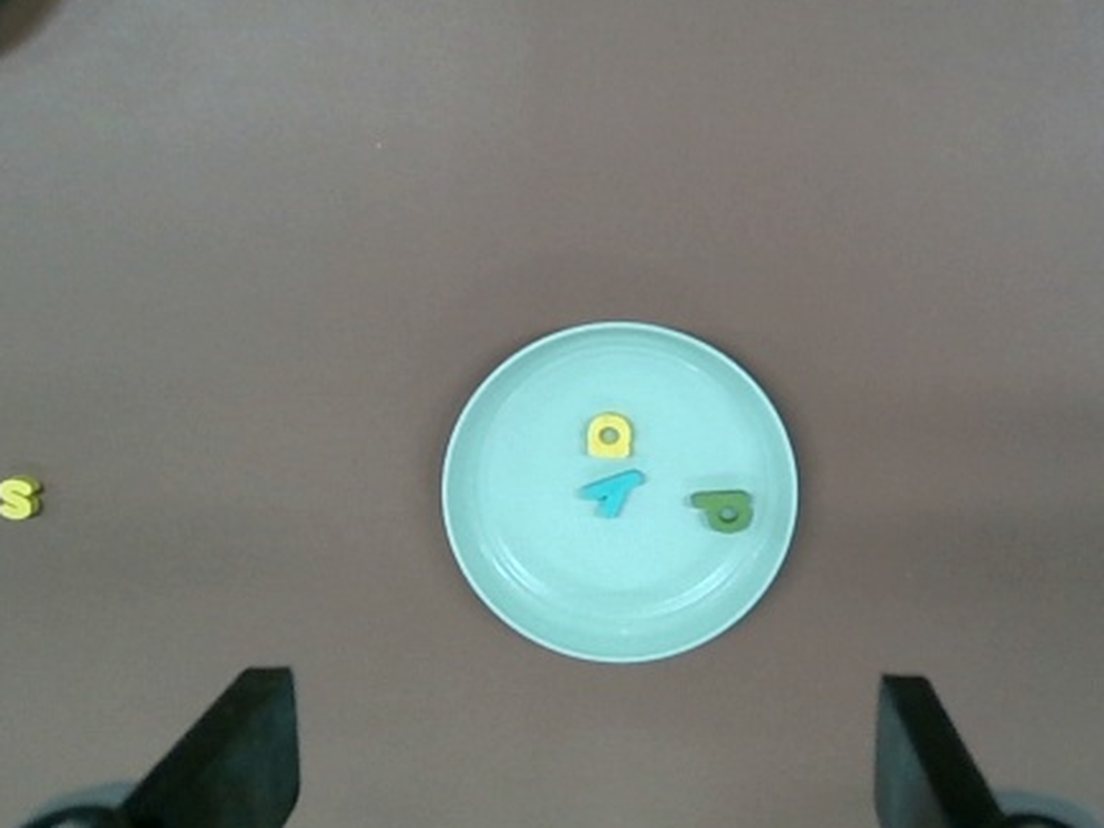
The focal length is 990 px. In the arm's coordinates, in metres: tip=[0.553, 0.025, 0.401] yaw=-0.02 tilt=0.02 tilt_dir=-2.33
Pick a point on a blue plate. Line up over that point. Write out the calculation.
Blue plate: at (617, 461)
Going straight down, the gripper lands at: (645, 349)
Offset right in the image ~ -0.018 m
Offset up in the image ~ -0.065 m
Image right, in the arm's axes = (cos(yaw), sin(yaw)) = (cos(-0.02), sin(-0.02)) = (1.000, -0.020)
Image up, in the arm's axes = (-sin(yaw), cos(yaw)) = (0.020, 1.000)
Move = offset right * image right + offset up * image up = -0.018 * (1.000, -0.020) + (-0.065) * (0.020, 1.000) = (-0.019, -0.065) m
New position = tip + move = (0.553, 0.025) + (-0.019, -0.065) = (0.534, -0.040) m
Distance to move = sqrt((-0.019)**2 + (-0.065)**2) = 0.068 m
Lined up before the move (within 0.02 m)? 0.068 >= 0.02, so no
